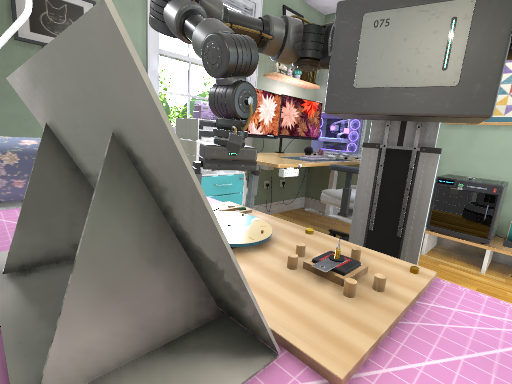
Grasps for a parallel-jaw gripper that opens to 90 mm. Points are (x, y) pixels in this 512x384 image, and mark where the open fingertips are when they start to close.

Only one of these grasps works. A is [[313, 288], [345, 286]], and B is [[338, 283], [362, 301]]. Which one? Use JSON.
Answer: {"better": "B", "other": "slips"}

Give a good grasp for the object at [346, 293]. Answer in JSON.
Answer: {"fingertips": [[335, 288], [364, 296]]}

